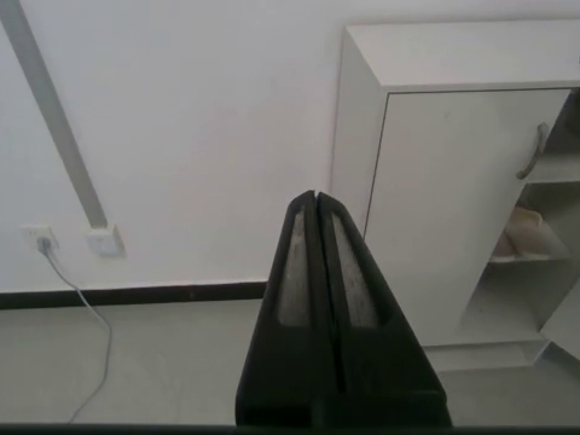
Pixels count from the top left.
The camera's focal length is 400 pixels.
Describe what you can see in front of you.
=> You are facing a plain white wall with a dark baseboard and a pale floor. A white cabinet stands on the right with its shelves partly exposed, and a cable runs from a wall outlet on the left down to the floor. Your dark gripper fingers are in the middle foreground.
camera to the point at x=83, y=303 distance pls
Answer in centimeters. Roughly is fine. Format: JSON
=> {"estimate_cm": 97}
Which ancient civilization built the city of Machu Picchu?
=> Machu Picchu was built by the Inca civilization.
how far away is the shelf at x=557, y=256 from the camera in this shot
Answer in centimeters. Roughly is fine. Format: JSON
=> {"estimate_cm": 73}
What's the z-distance of the white cabinet at x=429, y=207 from the camera in centimeters? Roughly is fine. Format: JSON
=> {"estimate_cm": 53}
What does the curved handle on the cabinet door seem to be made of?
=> Probably metal
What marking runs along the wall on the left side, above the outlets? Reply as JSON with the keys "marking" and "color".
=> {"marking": "straight strip", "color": "grey"}
